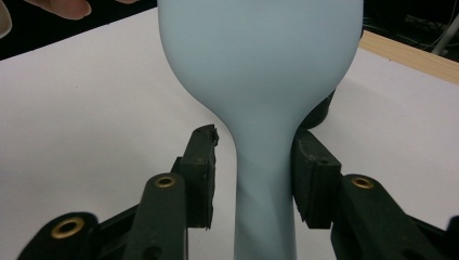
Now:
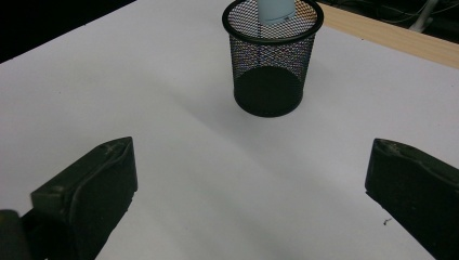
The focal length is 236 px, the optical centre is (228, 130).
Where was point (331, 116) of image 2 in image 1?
[359, 136]
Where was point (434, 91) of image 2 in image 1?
out of view
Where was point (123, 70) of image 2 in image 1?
[143, 71]
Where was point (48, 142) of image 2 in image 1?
[58, 136]
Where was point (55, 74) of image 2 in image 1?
[73, 68]
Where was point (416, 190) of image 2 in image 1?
on the gripper
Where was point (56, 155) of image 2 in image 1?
[66, 150]
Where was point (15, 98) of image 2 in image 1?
[31, 88]
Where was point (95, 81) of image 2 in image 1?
[113, 79]
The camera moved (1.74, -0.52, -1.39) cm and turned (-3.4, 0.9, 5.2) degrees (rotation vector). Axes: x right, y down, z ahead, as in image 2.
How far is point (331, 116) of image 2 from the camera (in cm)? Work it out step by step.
Match in image 1: (359, 136)
Lens distortion: small
With the camera's turn undone = (359, 136) rotated by (3.4, -0.9, -5.2) degrees = (354, 110)
Disparity in x = 354 - 331 = 23 px
Pixels from centre = 354 - 228 = 126 px
Depth = (focal length · move right - pixels from centre · move ahead) / disparity = (236 · 1.74 - 126 · (-1.39)) / 23 = (410.64 - (-175.14)) / 23 = 585.78 / 23 = 25.5 cm
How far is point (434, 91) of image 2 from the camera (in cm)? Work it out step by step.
Match in image 1: out of view, so can't triangulate
Estimated depth ≈ 26.5 cm
